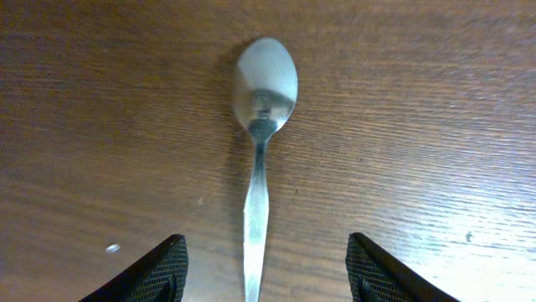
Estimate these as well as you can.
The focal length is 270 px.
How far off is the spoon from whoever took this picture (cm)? 11.7 cm
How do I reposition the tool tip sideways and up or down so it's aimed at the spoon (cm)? left by 0.1 cm and up by 4.4 cm
